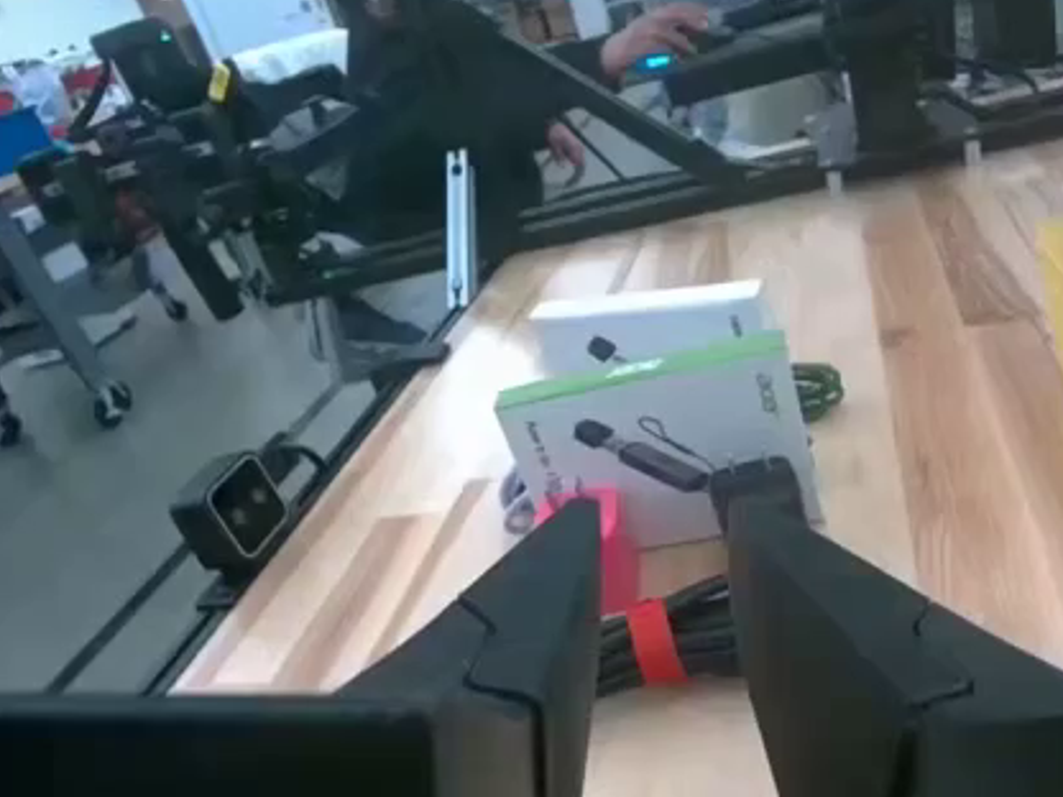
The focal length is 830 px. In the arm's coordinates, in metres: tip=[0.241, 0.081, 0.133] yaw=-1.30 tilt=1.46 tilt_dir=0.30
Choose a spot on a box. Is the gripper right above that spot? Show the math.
Box: pixel (627, 427)
Where the gripper would land: below the image
Offset right in the image ≈ -0.021 m
Offset up in the image ≈ 0.193 m
Image right, in the arm's axes = (cos(yaw), sin(yaw)) = (cos(-1.30), sin(-1.30)) = (0.267, -0.964)
Image up, in the arm's axes = (-sin(yaw), cos(yaw)) = (0.964, 0.267)
Move = offset right × image right + offset up × image up = -0.021 × (0.267, -0.964) + 0.193 × (0.964, 0.267) = (0.180, 0.072) m
New position = tip + move = (0.241, 0.081) + (0.180, 0.072) = (0.421, 0.153) m
Distance to move = √(0.180² + 0.072²) = 0.194 m
Lined up (within 0.02 m)? 0.194 ≥ 0.02, so no
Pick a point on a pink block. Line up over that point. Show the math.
Pink block: pixel (622, 570)
Where the gripper would land: below the image
Offset right in the image ≈ -0.036 m
Offset up in the image ≈ 0.163 m
Image right, in the arm's axes = (cos(yaw), sin(yaw)) = (cos(-1.30), sin(-1.30)) = (0.267, -0.964)
Image up, in the arm's axes = (-sin(yaw), cos(yaw)) = (0.964, 0.267)
Move = offset right × image right + offset up × image up = -0.036 × (0.267, -0.964) + 0.163 × (0.964, 0.267) = (0.148, 0.078) m
New position = tip + move = (0.241, 0.081) + (0.148, 0.078) = (0.389, 0.159) m
Distance to move = √(0.148² + 0.078²) = 0.167 m
Lined up before moving (within 0.02 m)? 0.167 ≥ 0.02, so no
